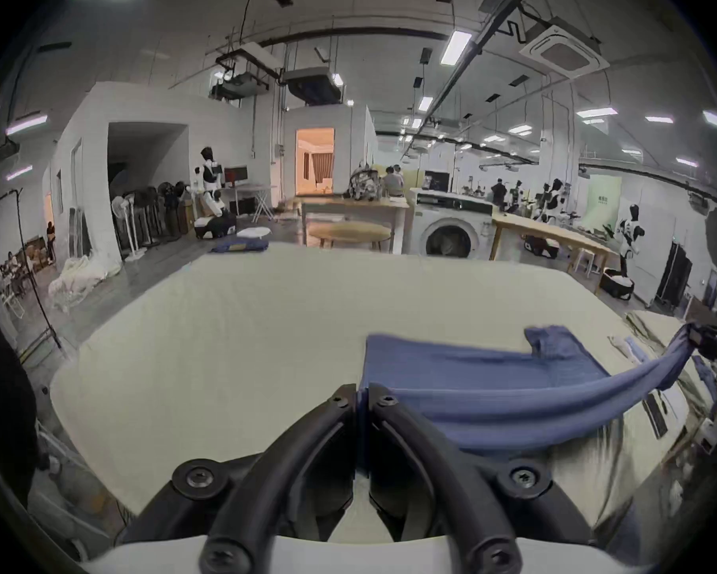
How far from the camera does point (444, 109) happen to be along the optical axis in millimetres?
6178

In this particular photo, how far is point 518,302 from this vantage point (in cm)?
68.5

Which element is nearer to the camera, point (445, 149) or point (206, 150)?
point (206, 150)

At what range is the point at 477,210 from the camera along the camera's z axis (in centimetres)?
141.1

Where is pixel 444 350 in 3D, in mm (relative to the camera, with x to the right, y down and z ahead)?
(195, 144, 473)

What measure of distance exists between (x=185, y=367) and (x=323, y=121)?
6831 mm

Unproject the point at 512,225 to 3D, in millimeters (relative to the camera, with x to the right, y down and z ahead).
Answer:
(1179, -473, 1434)

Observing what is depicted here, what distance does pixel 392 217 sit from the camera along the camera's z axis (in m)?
1.64

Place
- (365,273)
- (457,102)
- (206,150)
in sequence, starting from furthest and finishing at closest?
(457,102), (206,150), (365,273)

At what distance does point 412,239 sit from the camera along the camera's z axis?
5.173ft

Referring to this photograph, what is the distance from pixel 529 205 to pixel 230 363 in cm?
758.2

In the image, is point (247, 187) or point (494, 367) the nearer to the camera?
point (494, 367)

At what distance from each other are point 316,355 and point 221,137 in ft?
19.57

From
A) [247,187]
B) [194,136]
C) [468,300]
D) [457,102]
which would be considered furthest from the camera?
[457,102]

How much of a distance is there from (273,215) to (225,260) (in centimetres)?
450.3

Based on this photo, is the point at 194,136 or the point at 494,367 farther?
the point at 194,136

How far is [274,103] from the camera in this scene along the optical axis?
444.6 centimetres

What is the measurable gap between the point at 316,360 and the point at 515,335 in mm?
530

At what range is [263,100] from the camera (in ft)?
14.17

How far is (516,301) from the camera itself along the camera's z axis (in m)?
0.69

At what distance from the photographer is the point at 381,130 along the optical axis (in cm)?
689.5

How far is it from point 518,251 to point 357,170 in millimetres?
3989

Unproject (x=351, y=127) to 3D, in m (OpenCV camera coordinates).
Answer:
(-0.180, -4.395, 5.233)
